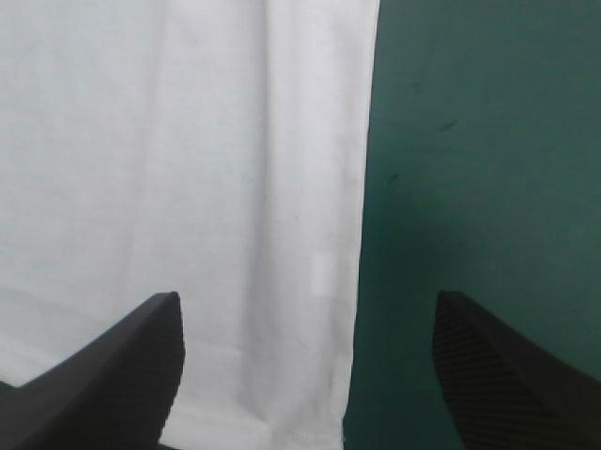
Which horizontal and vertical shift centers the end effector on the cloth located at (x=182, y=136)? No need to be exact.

left: 6 cm, up: 2 cm

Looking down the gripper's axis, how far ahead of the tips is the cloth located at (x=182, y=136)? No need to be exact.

12 cm

